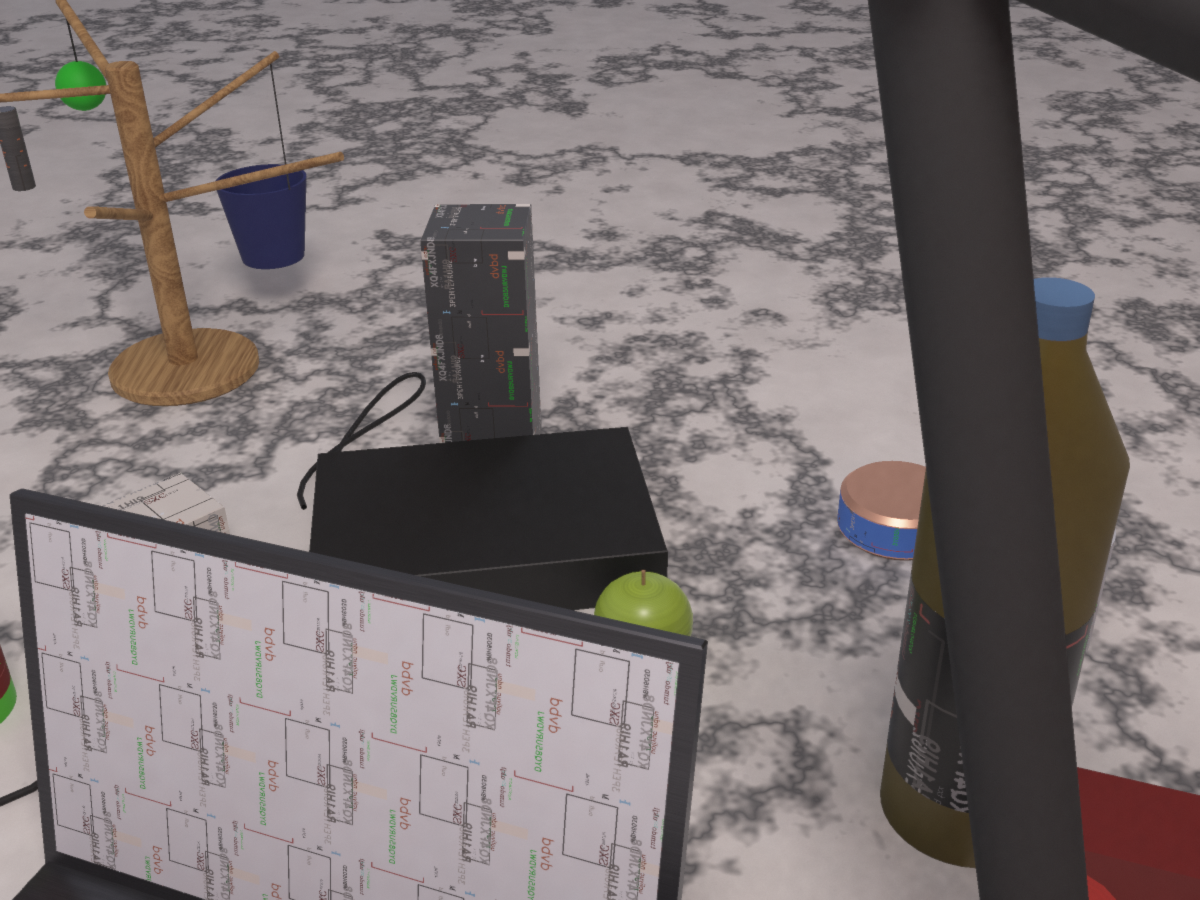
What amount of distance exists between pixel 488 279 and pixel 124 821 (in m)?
0.44

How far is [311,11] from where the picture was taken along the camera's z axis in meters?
2.38

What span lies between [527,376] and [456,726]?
0.44m

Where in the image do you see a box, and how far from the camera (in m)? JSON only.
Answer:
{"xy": [495, 513], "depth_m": 0.880}

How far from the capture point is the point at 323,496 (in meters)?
0.90

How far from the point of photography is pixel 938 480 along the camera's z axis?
1.419 feet

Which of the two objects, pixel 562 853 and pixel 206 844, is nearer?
pixel 562 853

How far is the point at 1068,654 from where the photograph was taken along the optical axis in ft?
1.96

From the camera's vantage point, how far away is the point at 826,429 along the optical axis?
105.2 cm

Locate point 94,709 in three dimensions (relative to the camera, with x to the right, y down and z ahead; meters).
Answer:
(-0.247, 0.127, 0.620)

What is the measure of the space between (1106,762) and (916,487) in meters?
0.25

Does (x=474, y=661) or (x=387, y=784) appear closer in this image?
(x=474, y=661)

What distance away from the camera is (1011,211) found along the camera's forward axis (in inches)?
15.45

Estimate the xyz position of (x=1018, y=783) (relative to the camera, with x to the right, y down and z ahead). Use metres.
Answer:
(0.152, 0.121, 0.459)

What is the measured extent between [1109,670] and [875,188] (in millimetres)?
865

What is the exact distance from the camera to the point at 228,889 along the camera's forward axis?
625 mm

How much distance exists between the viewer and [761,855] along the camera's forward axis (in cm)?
67.7

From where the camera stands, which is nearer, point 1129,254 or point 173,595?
point 173,595
